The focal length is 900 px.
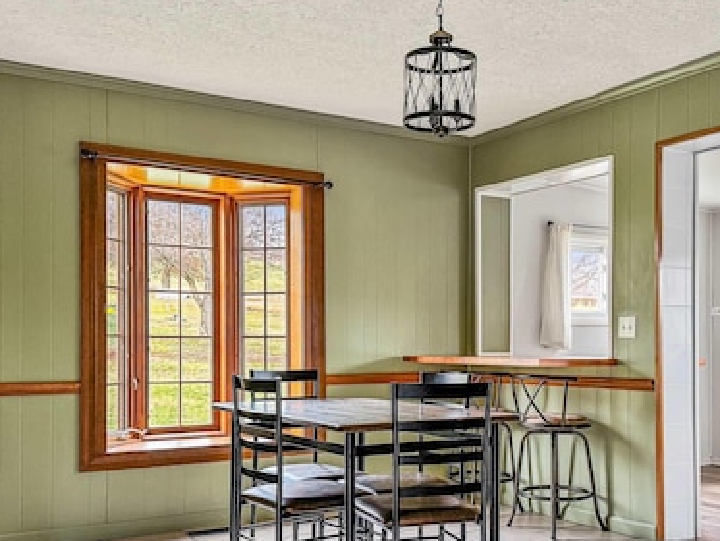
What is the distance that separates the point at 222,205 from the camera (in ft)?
18.9

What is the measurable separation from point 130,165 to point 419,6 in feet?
6.68

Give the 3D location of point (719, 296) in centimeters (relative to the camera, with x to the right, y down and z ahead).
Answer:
(316, 23, 775)

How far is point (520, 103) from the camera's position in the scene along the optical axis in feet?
17.5

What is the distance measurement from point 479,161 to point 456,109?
2894 millimetres

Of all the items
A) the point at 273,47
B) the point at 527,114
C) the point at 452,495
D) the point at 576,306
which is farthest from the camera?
the point at 576,306

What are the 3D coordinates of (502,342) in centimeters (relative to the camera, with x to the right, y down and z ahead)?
(101, 51, 624)

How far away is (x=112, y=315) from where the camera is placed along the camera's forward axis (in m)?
5.33

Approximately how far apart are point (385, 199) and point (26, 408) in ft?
8.33

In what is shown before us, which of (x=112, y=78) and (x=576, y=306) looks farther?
(x=576, y=306)

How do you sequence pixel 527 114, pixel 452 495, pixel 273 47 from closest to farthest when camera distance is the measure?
pixel 452 495 → pixel 273 47 → pixel 527 114

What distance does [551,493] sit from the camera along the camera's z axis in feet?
17.4

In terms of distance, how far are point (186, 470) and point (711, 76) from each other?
3527mm

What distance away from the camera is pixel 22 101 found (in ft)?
15.7

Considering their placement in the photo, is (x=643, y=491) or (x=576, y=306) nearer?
(x=643, y=491)

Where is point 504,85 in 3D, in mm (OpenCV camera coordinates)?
(800, -1009, 4995)

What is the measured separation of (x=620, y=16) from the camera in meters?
3.94

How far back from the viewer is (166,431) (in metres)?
5.48

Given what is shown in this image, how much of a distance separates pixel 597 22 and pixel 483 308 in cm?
256

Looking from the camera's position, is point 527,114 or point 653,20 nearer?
point 653,20

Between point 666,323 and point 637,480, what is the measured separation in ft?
2.87

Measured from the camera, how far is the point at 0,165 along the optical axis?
15.5 feet

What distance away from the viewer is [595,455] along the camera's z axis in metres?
5.06
